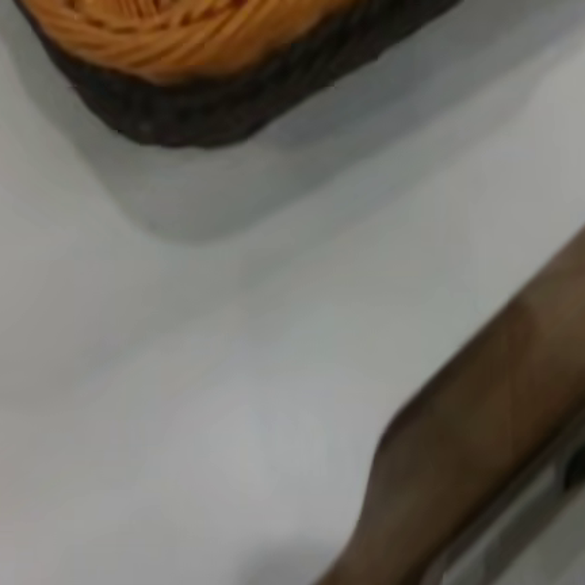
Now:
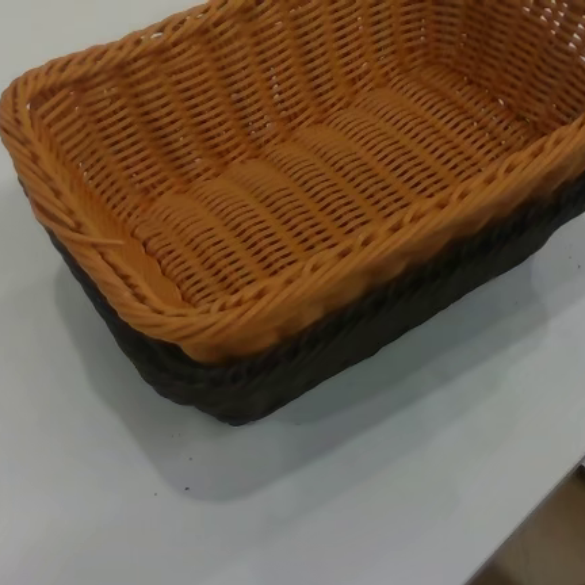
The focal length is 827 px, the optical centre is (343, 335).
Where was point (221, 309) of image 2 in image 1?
[185, 22]
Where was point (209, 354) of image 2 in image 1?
[173, 77]
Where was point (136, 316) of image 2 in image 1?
[66, 29]
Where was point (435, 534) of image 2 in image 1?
[442, 282]
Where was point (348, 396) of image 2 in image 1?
[345, 113]
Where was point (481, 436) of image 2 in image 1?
[502, 166]
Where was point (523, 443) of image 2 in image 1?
[550, 175]
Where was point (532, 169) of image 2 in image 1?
out of view
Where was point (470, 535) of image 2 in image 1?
[482, 283]
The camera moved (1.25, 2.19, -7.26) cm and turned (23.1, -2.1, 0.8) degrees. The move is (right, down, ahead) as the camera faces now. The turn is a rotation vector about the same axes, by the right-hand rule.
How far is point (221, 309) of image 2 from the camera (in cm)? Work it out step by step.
Same point in image 1: (185, 22)
Lens distortion: small
Without the rotation = (185, 22) rotated by (-23.1, 2.1, -0.8) degrees = (224, 372)
Shift in y = 372 - 309 = 63 px
Pixels from centre = 372 - 335 = 37 px
Depth = (focal length * move down - pixels from centre * move ahead) / shift = (827 * 2.19 - 37 * (-7.26)) / 63 = (1811.13 - (-268.62)) / 63 = 2079.75 / 63 = 33.0 cm
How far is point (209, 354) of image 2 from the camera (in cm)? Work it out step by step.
Same point in image 1: (173, 77)
Lens distortion: small
Without the rotation = (173, 77) rotated by (-23.1, 2.1, -0.8) degrees = (210, 421)
Shift in y = 421 - 354 = 67 px
Pixels from centre = 421 - 335 = 86 px
Depth = (focal length * move down - pixels from centre * move ahead) / shift = (827 * 2.19 - 86 * (-7.26)) / 67 = (1811.13 - (-624.36)) / 67 = 2435.49 / 67 = 36.4 cm
